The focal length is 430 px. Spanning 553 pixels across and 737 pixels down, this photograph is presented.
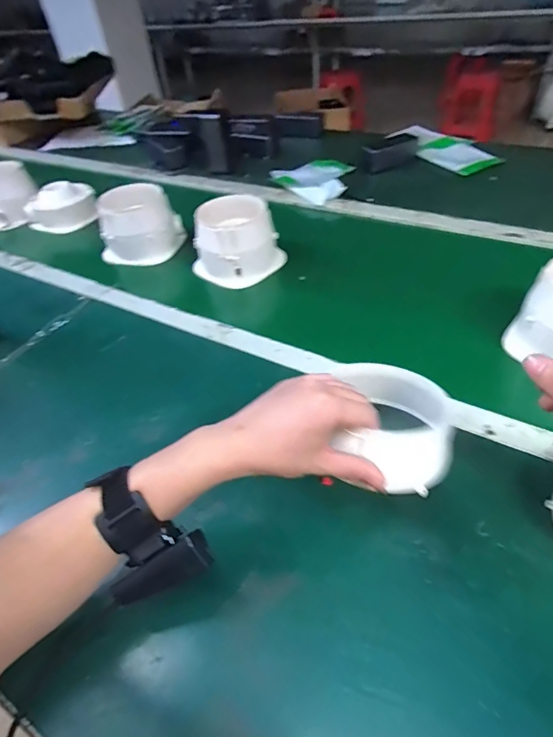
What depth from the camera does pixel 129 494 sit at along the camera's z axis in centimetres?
30.0

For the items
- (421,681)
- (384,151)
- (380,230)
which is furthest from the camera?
(384,151)

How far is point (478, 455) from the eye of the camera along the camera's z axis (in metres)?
0.423

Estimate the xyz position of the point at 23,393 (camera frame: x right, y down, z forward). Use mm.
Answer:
(-323, 32, 546)

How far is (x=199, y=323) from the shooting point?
0.623 m

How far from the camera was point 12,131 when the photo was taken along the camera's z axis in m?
1.193

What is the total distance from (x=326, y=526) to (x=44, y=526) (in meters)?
0.230

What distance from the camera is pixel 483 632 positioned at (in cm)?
31.6

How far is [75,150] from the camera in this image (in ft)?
4.100

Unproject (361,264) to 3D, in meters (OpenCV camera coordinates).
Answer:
(0.143, -0.175, 0.717)

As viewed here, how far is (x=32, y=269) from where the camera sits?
2.479 ft

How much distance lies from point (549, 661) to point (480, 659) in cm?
4.7

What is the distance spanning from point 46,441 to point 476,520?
1.500 feet

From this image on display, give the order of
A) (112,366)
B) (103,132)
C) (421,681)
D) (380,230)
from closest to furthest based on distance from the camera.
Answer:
(421,681) → (112,366) → (380,230) → (103,132)

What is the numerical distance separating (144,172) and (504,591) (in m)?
1.109

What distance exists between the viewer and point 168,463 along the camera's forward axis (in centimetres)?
30.9

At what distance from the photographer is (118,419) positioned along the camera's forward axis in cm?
49.1

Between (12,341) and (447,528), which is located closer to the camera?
(447,528)

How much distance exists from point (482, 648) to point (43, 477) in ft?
1.405

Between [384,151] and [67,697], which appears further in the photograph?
[384,151]

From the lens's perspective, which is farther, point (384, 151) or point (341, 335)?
point (384, 151)

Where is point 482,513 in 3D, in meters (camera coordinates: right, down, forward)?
(0.186, 0.131, 0.387)

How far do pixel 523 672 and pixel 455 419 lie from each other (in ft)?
0.744
